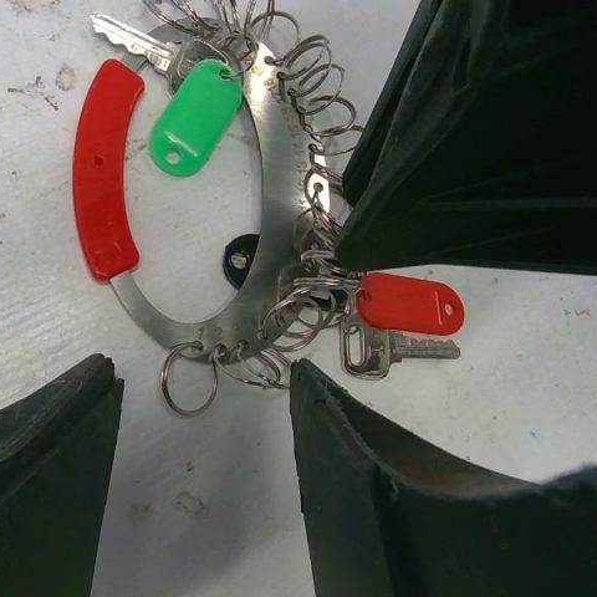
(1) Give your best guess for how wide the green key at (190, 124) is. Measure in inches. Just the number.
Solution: 0.9
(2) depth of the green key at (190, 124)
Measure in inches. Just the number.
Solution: 7.7
